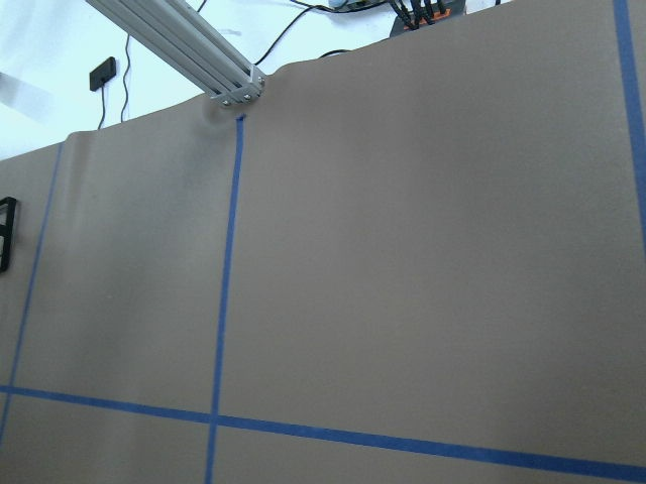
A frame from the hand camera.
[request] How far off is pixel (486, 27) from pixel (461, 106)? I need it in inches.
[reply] roughly 3.4 inches
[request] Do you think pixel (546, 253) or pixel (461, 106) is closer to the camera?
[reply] pixel (546, 253)
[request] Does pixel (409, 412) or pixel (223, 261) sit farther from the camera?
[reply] pixel (223, 261)
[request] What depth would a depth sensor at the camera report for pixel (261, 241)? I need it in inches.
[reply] roughly 23.0 inches
